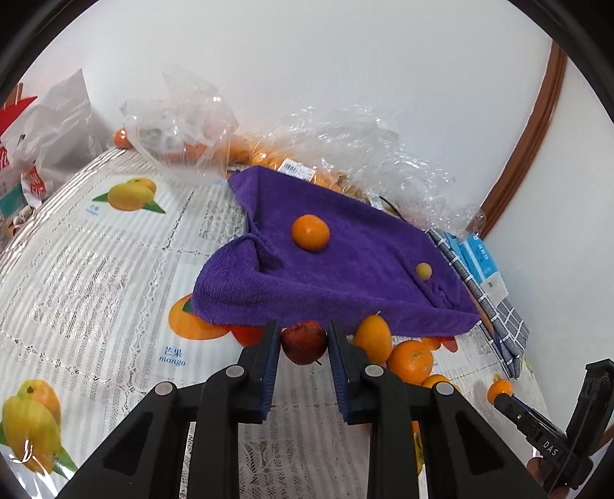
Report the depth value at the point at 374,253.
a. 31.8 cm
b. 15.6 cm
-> a.
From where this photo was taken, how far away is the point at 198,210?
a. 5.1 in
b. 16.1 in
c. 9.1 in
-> c.
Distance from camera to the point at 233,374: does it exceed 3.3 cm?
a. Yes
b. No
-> a.
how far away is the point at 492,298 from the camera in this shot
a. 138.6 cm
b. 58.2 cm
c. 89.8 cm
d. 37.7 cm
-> d.
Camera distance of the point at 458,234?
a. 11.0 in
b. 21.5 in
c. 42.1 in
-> b.
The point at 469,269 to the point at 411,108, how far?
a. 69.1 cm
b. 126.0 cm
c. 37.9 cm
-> c.
